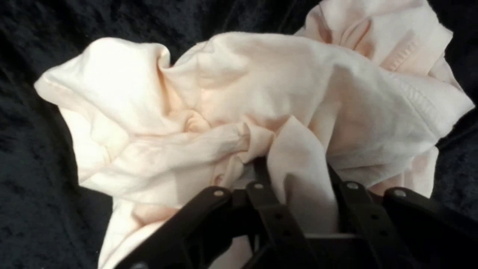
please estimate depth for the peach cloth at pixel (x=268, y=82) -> About 14.2 centimeters
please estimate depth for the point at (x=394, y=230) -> About 9.0 centimeters
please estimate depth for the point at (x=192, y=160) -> About 14.2 centimeters
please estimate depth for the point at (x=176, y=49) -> About 18.0 centimeters
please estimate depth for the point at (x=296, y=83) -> About 13.9 centimeters
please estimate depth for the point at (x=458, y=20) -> About 17.8 centimeters
